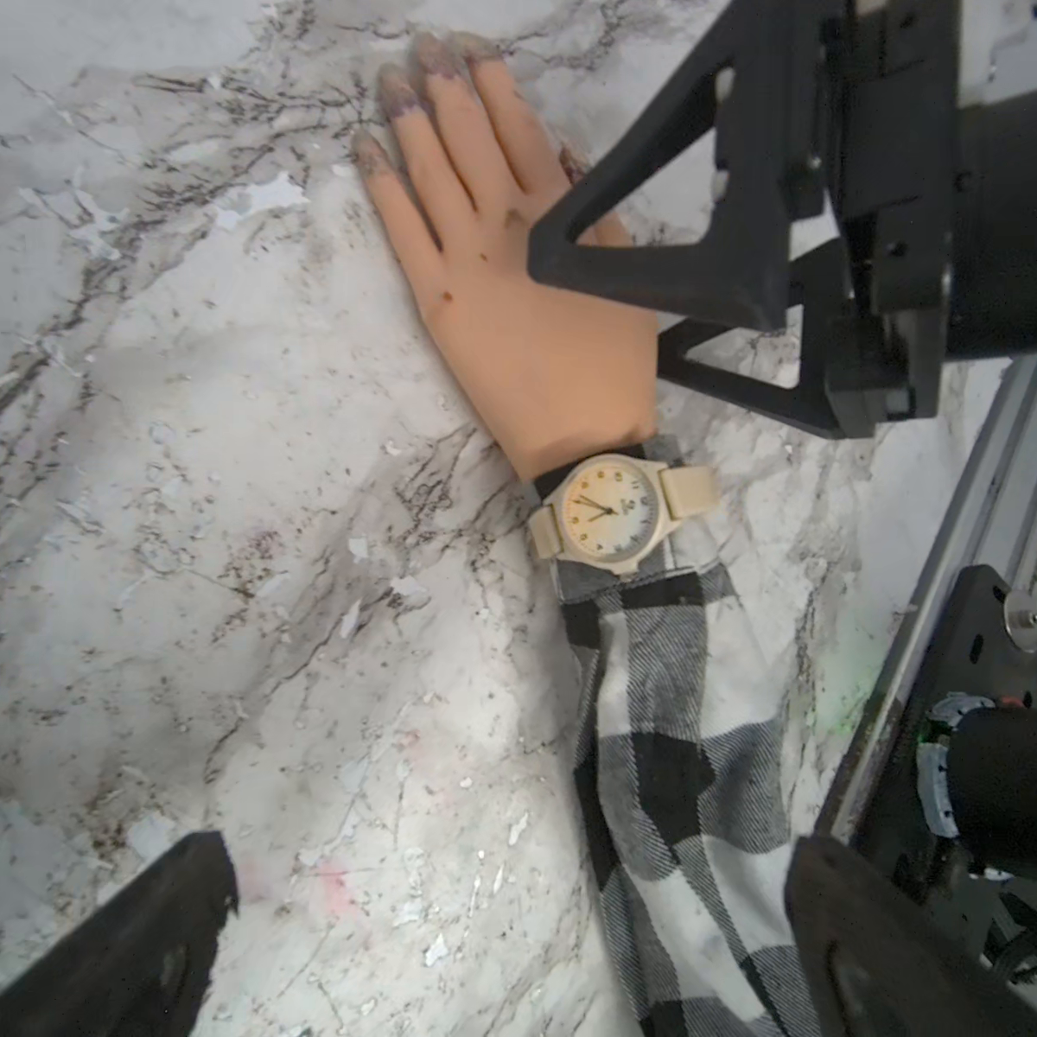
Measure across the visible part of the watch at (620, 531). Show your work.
Actual size: about 3.6 cm
Edge pixels: (613, 573), (633, 456)
Size in pixels = sqrt((633 - 613)^2 + (573 - 456)^2) = 119 px
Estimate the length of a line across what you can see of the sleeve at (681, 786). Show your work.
Actual size: about 6.6 cm
Edge pixels: (579, 798), (779, 776)
Size in pixels = sqrt((779 - 579)^2 + (798 - 776)^2) = 201 px
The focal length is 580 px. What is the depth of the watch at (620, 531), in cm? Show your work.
Depth = focal length * actual size / size in pixels = 580 * 3.6 / 119 = 17.5 cm
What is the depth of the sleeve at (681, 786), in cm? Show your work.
Depth = focal length * actual size / size in pixels = 580 * 6.6 / 201 = 19.0 cm
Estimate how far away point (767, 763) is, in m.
0.20
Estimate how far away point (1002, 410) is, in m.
0.35
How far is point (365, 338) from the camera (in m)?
0.21
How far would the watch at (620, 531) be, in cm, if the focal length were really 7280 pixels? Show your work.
Depth = focal length * actual size / size in pixels = 7280 * 3.6 / 119 = 220.2 cm
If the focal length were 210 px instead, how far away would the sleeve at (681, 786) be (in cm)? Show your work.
Depth = focal length * actual size / size in pixels = 210 * 6.6 / 201 = 6.9 cm
